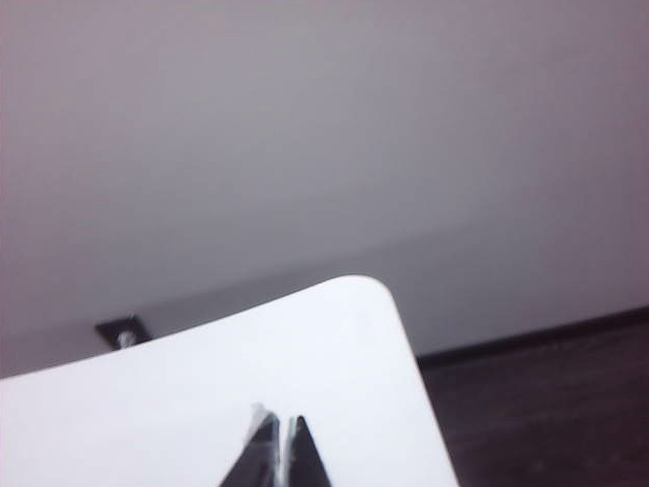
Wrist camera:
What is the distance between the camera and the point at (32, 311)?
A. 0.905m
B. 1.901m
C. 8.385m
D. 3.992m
A
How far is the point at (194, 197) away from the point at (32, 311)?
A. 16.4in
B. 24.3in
A
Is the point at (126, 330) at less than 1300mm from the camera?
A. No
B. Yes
B
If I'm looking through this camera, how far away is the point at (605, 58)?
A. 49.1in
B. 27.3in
B
